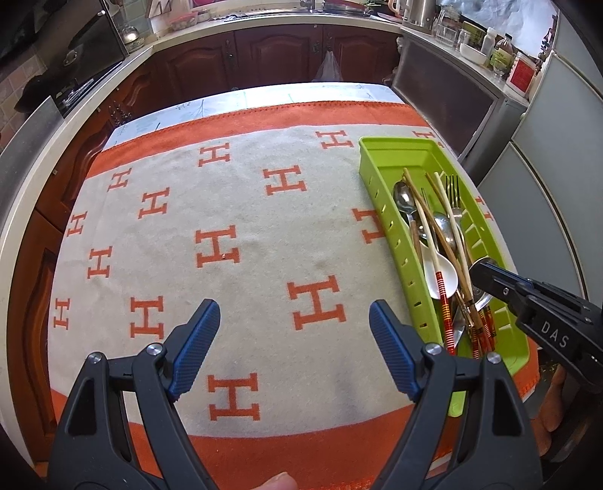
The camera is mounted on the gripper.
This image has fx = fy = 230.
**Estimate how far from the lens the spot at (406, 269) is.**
19.7cm

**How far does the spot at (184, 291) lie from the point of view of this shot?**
20.9cm

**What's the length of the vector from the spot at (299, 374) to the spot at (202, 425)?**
10.6cm

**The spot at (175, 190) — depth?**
27.3cm

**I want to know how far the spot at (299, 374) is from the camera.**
17.3cm

